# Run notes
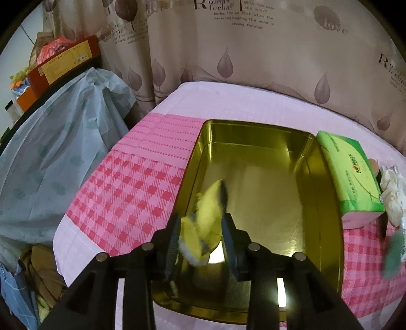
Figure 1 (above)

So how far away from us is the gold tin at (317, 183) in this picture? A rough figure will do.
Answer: 172 mm.
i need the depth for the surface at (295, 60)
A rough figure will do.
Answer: 266 mm.
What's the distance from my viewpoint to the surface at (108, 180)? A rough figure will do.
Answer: 235 mm.
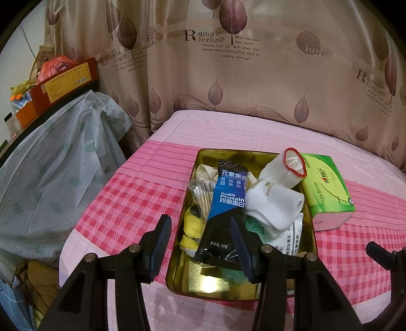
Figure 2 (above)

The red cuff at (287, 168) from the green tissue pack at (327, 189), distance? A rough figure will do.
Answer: 78 mm.
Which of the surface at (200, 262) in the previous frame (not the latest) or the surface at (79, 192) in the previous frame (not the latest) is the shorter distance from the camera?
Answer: The surface at (200, 262) in the previous frame (not the latest).
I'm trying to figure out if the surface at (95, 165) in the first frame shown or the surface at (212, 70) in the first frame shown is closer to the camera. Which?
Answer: The surface at (212, 70) in the first frame shown.
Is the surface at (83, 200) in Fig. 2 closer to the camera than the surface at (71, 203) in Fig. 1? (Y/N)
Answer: N.
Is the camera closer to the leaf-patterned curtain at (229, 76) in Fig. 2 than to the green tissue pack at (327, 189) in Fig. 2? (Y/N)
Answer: N.
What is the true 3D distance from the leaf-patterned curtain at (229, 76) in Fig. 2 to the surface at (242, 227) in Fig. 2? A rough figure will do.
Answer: 461 mm.
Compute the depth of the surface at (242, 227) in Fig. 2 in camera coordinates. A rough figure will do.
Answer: 95 mm.
